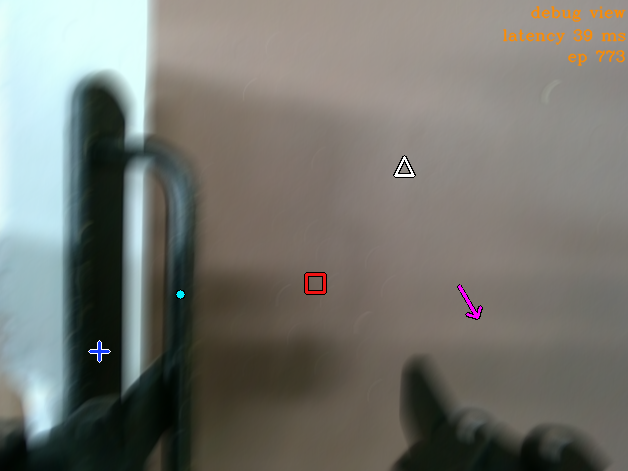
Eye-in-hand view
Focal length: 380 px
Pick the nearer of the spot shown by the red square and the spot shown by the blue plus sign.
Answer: spot shown by the blue plus sign
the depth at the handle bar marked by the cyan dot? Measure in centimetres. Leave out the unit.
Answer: 13
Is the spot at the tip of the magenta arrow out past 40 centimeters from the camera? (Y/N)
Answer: N
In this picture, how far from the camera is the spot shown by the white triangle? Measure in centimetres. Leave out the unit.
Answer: 28
